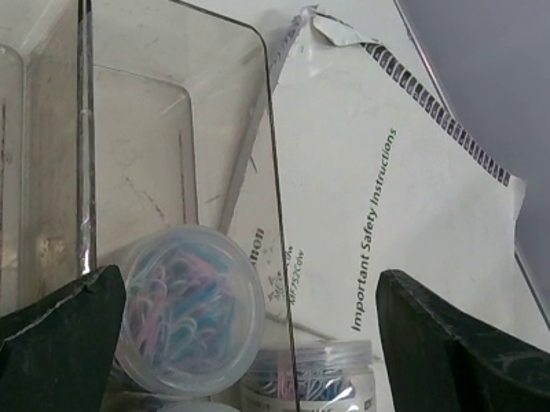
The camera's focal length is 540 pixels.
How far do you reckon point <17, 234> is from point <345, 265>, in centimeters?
17.7 cm.
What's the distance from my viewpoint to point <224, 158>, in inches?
10.7 in.
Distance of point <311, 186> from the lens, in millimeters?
305 mm.
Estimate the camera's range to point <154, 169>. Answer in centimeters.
24.9 cm.
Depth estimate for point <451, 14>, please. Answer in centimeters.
46.2 cm.
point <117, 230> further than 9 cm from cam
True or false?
True.
